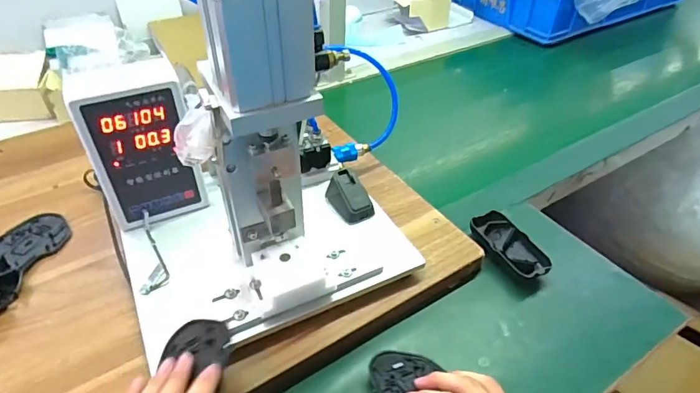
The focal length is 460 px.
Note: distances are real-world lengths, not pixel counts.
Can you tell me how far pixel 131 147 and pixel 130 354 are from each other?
0.714 ft

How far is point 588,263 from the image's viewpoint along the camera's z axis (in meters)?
0.609

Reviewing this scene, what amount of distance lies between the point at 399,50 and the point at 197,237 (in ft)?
2.465

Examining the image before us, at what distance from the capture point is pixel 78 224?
60.3 cm

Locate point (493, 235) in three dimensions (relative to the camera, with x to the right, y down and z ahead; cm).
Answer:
(19.0, 5.2, 61.3)

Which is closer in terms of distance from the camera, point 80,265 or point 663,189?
point 80,265

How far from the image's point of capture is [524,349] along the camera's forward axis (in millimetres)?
511

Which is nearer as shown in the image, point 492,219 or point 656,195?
point 492,219

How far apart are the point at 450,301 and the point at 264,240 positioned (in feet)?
0.753

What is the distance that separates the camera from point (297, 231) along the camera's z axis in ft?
1.655

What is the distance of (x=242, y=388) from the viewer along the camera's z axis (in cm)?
44.4

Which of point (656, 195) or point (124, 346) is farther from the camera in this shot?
point (656, 195)

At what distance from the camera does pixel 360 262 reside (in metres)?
0.516

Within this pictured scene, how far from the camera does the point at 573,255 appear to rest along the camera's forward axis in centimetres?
61.5

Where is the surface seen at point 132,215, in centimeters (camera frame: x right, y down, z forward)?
(-25.9, 2.3, 55.4)

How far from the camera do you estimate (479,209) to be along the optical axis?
2.233 ft

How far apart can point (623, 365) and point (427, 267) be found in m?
0.226

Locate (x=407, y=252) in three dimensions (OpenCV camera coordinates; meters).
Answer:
(0.067, 0.065, 0.538)

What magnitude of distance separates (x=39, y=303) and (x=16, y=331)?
0.037m

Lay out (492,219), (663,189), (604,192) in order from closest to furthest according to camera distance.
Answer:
(492,219), (663,189), (604,192)

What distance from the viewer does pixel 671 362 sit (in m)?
1.030

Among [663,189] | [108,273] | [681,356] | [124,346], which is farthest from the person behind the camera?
[663,189]

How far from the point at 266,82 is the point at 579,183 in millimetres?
630
